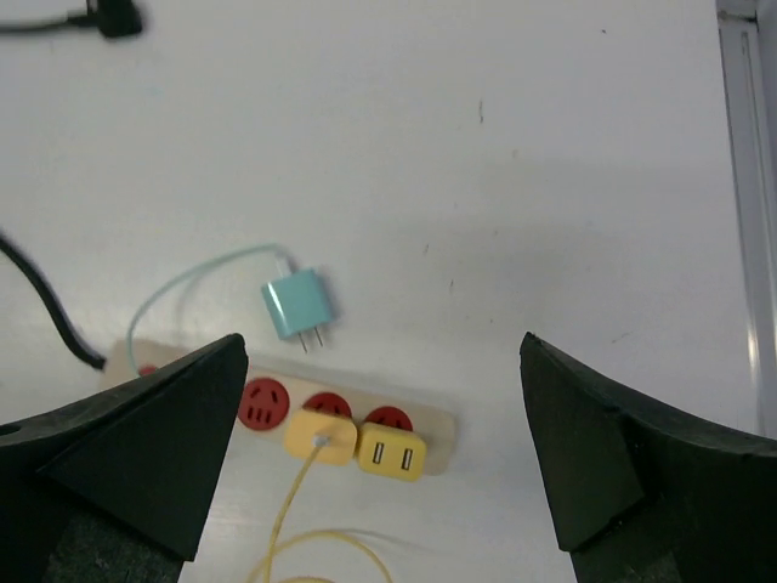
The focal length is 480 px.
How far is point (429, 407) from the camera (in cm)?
34.9
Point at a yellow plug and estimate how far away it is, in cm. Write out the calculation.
Pixel: (390, 452)
Endpoints: (358, 445), (424, 460)
Apparent size = √((424 − 358)² + (460 − 445)²) = 68 px
True size ≈ 4.2 cm
Depth = focal length × true size / apparent size = 480 × 4.2 / 68 = 29.6 cm
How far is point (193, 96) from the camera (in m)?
0.40
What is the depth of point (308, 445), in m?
0.28
